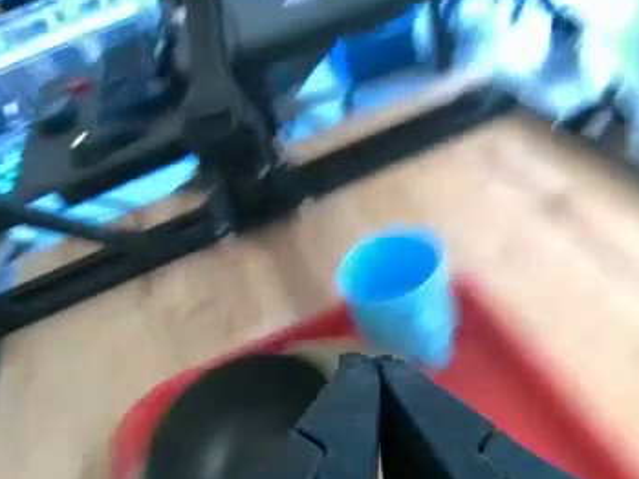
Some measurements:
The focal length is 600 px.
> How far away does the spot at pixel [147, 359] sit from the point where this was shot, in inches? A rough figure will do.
24 in
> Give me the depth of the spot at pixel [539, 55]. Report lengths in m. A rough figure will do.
2.83 m
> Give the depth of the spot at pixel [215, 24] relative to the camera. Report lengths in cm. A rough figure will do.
72 cm
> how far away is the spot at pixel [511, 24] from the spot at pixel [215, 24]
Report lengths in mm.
2877 mm
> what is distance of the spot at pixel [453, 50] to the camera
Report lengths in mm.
3064 mm
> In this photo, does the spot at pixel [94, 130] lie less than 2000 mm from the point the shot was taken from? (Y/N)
Y
